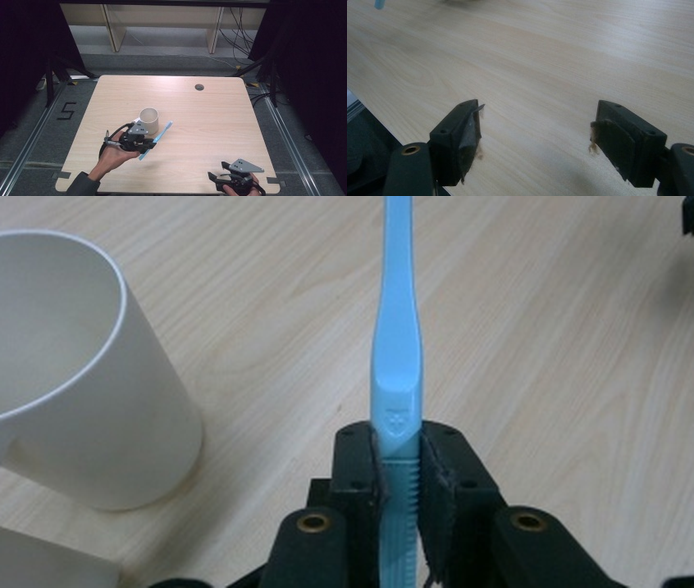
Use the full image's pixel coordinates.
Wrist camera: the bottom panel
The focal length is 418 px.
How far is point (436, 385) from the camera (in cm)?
23.9
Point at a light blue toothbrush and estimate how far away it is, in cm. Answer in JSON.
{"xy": [398, 370], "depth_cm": 9.1}
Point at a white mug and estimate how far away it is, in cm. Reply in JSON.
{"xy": [63, 398], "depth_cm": 11.5}
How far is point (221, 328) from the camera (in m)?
0.248
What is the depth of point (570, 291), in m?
0.279
